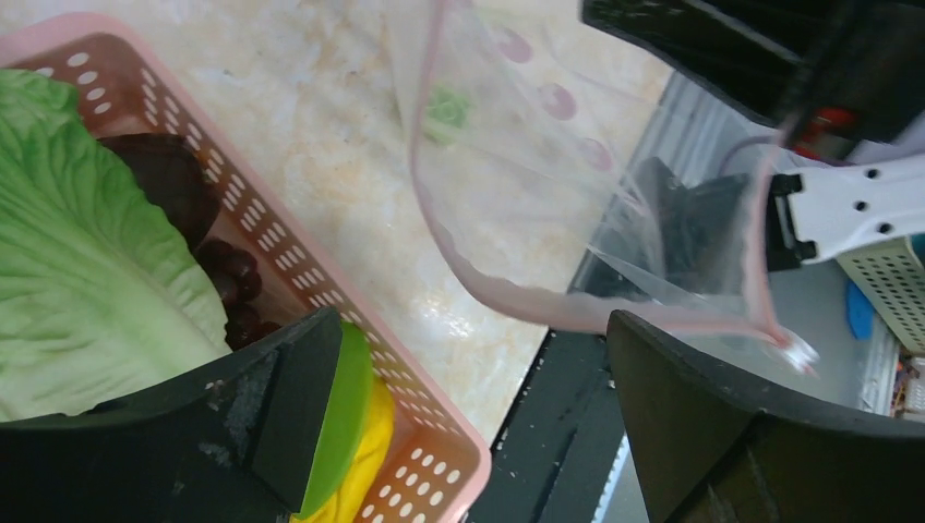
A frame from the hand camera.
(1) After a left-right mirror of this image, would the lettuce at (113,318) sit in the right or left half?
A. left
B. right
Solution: B.
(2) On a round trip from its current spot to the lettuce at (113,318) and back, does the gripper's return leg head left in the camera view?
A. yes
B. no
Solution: B.
